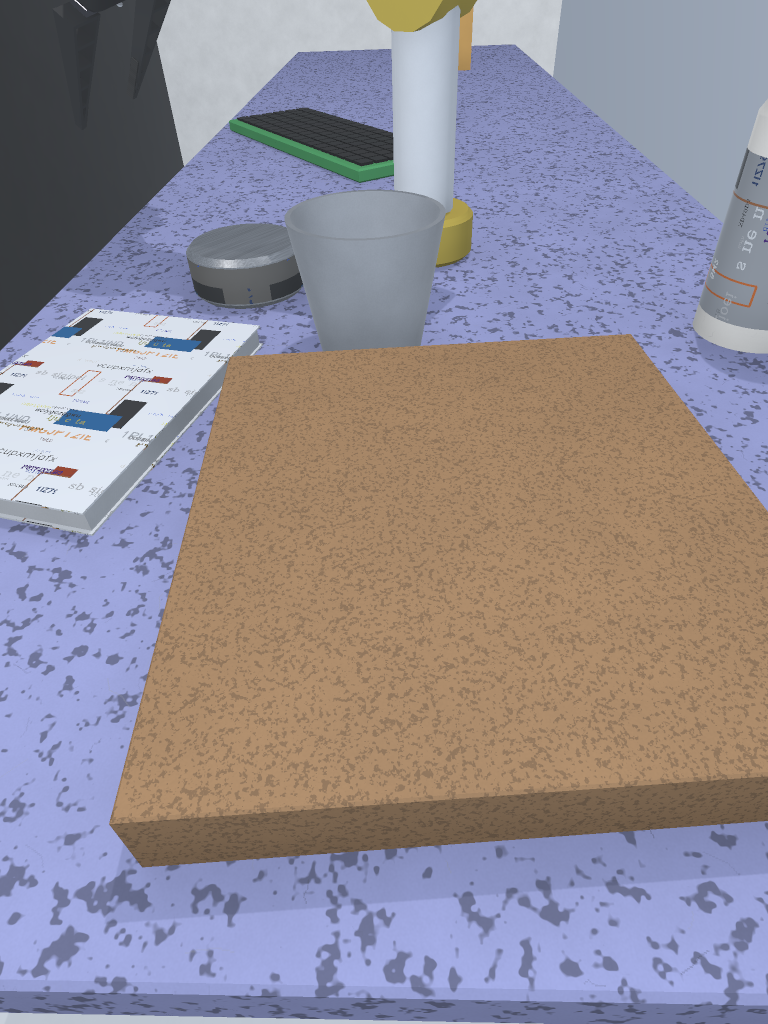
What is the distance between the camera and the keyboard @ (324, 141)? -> 773 millimeters.
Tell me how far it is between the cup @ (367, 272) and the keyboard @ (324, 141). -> 552 millimeters.
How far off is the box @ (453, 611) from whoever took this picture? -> 204 millimeters.
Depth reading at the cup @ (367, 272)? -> 333 millimeters.
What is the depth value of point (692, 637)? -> 193 millimeters.
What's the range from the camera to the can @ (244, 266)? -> 433 millimeters.
